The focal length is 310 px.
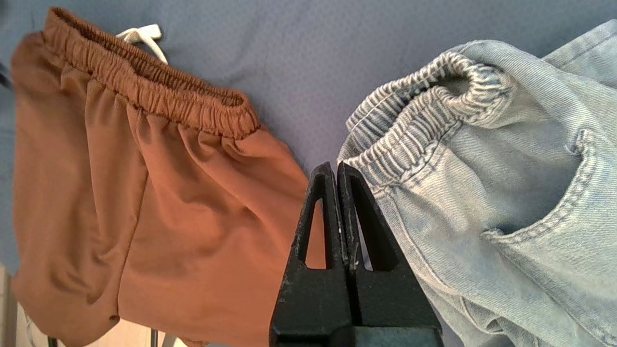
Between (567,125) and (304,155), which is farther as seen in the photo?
(304,155)

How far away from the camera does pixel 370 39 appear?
1.068 ft

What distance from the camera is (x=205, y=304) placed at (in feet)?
1.163

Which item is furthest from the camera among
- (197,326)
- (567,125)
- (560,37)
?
(197,326)

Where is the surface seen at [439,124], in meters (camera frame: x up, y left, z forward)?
(0.046, -0.111, 0.264)

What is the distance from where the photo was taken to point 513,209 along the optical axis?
25.5 centimetres

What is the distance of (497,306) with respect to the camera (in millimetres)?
236

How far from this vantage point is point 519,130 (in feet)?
0.822

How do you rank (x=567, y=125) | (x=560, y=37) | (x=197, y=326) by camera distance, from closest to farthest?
(x=567, y=125) → (x=560, y=37) → (x=197, y=326)

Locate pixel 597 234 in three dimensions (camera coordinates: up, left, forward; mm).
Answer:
(-38, -197, 209)

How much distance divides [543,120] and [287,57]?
0.250 meters

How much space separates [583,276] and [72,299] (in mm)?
545

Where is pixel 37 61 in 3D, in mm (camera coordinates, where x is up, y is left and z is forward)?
(137, 320, 358)

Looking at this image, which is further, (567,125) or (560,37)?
(560,37)

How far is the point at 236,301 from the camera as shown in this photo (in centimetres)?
34.7

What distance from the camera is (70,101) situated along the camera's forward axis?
36.6 centimetres

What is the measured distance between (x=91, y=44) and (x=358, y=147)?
312mm

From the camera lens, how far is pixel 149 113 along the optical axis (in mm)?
344

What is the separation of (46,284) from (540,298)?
0.547 metres

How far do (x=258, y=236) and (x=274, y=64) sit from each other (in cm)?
19.3

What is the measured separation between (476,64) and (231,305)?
0.336m

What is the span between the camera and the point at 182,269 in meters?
0.358
